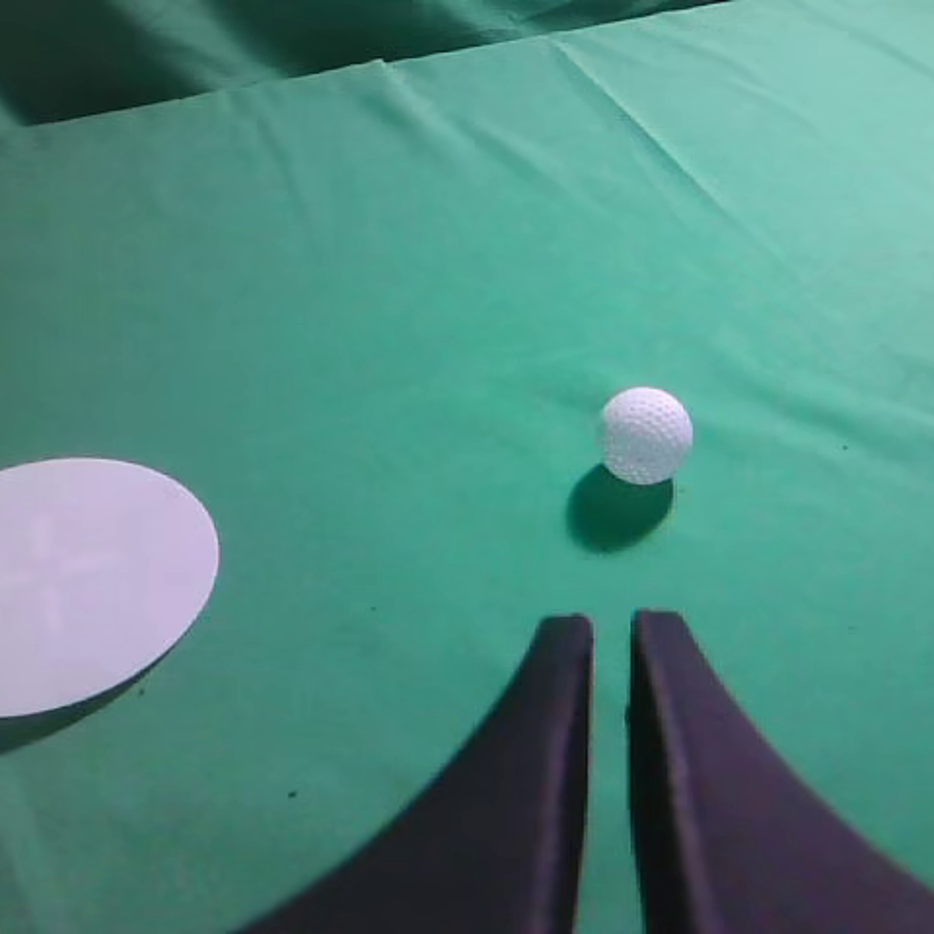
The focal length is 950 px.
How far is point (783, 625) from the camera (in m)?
0.348
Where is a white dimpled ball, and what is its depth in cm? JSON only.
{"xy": [648, 432], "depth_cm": 36.8}
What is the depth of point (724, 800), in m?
0.077
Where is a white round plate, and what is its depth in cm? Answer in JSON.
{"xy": [96, 549], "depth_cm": 36.3}
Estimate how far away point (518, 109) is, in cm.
64.2
